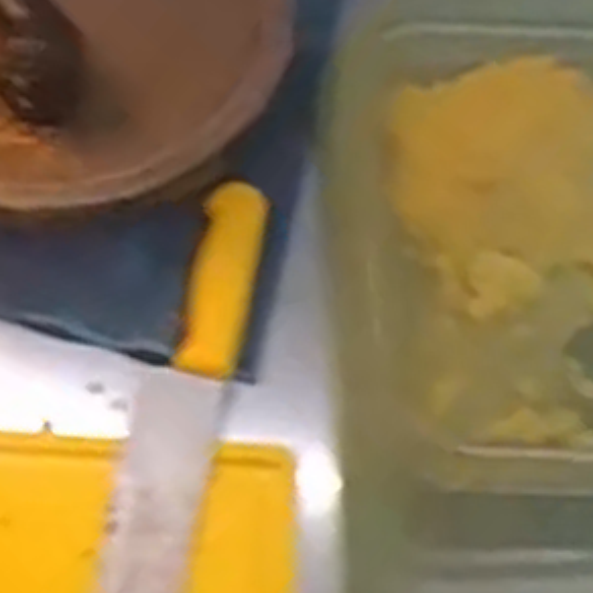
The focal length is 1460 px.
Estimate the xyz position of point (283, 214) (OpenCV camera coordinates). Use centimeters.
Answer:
(-0.8, -4.9, 88.1)

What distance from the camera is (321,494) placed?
0.803 meters

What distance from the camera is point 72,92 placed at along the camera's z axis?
35.76 inches

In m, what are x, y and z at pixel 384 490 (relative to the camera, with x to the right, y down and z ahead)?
(0.046, 0.101, 0.787)

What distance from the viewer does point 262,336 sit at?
33.78 inches

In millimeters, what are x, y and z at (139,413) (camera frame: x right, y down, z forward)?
(-88, 65, 822)

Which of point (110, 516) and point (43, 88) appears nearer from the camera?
point (110, 516)

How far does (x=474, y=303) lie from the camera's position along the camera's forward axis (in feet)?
2.790

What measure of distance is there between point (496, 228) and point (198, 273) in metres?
0.197

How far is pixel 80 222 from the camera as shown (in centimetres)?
88.0

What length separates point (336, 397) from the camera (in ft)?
2.663

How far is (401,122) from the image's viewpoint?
0.883 m

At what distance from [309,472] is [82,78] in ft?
0.944

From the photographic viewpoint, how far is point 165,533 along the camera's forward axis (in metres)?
0.786

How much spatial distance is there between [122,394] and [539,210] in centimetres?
28.8

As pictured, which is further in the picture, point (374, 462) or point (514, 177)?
point (514, 177)

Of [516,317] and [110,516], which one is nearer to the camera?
[110,516]

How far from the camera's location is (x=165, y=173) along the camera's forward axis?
858 millimetres

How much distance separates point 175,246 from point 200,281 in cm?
6.2

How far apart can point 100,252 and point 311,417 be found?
6.74 inches
